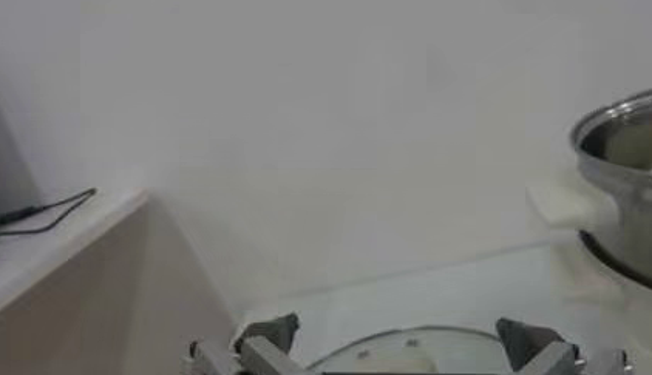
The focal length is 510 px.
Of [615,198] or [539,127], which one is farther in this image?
[539,127]

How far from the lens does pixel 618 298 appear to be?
1.008ft

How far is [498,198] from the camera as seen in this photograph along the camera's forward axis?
646 mm

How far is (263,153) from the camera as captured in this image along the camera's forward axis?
66.9cm

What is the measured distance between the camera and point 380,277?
0.70m

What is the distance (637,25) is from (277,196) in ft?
1.60

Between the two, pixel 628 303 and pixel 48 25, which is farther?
pixel 48 25

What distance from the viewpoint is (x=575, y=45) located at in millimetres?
578

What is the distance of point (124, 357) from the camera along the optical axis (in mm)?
791

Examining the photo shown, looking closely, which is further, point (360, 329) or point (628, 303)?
point (360, 329)

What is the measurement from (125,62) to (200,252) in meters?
0.26

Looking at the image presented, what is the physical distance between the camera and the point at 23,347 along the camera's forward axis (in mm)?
805

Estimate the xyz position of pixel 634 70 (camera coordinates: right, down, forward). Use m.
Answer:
(0.371, -0.142, 0.577)

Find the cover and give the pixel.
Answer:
(393, 355)

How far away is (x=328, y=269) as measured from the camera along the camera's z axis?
708 millimetres

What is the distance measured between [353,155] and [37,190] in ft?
1.42

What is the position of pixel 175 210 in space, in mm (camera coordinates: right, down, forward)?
(-201, 32, 710)

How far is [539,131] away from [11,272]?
1.942 feet
